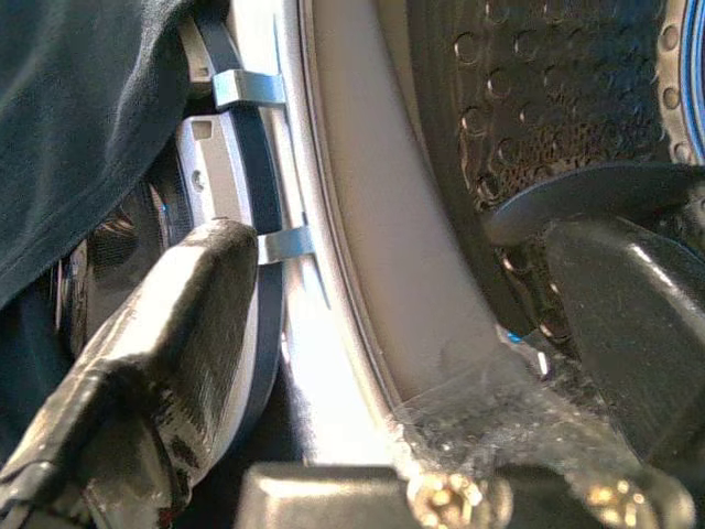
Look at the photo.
Prompt: i need the depth for the spot at (335, 401)
(Unit: metres)
Response: 0.20m.

Prompt: Compute the depth of the spot at (299, 285) in camera coordinates. (Unit: metres)
Response: 0.22m.

Prompt: What's the length of the vector from the spot at (107, 346) to the spot at (576, 230)? (Unit: metres)
Response: 0.08m.

Prompt: So which is further, the spot at (107, 346) or the spot at (576, 230)?
Response: The spot at (576, 230).

Prompt: Kindly provide the distance between the spot at (335, 401) and the spot at (683, 375). (Unit: metres)
Response: 0.16m.

Prompt: i need the depth for the spot at (388, 17)
(Unit: metres)
Response: 0.25m.

Prompt: Distance of the spot at (311, 79) from the lens? (Unit: metres)
Response: 0.22m.

